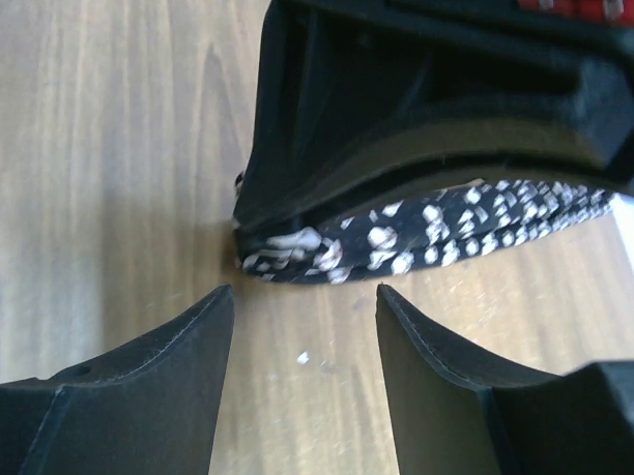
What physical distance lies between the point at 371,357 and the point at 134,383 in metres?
0.175

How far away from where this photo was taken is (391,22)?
0.281ft

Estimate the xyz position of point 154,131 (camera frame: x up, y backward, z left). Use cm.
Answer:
(5.1, -19.6, 7.8)

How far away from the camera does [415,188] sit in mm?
125

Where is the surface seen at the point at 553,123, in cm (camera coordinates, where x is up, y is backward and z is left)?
(1.8, -6.5, -3.8)

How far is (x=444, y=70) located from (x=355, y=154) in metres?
0.028

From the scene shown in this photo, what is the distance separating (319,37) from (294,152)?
33mm

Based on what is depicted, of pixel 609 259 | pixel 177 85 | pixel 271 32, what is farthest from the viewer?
pixel 609 259

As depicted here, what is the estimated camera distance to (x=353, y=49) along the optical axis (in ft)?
0.363

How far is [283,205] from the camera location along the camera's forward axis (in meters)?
0.132

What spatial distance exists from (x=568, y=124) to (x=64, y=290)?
16.6cm

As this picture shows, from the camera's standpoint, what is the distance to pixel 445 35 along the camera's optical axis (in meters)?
0.076

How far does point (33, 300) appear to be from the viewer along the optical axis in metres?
0.146

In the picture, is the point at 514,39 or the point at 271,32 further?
the point at 271,32

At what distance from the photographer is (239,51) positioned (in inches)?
9.65

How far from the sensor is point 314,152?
12.1 cm

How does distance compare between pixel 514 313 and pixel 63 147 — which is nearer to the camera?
pixel 63 147

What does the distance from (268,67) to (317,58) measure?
0.024m

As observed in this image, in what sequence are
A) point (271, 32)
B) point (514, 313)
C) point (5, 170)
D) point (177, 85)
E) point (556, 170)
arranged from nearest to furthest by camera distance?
1. point (556, 170)
2. point (271, 32)
3. point (5, 170)
4. point (177, 85)
5. point (514, 313)

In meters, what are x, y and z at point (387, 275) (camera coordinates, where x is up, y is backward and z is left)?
(-0.024, -0.252, -0.044)

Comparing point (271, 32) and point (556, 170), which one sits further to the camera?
point (271, 32)

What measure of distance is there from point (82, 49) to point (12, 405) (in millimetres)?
193

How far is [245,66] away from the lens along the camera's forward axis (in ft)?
0.798
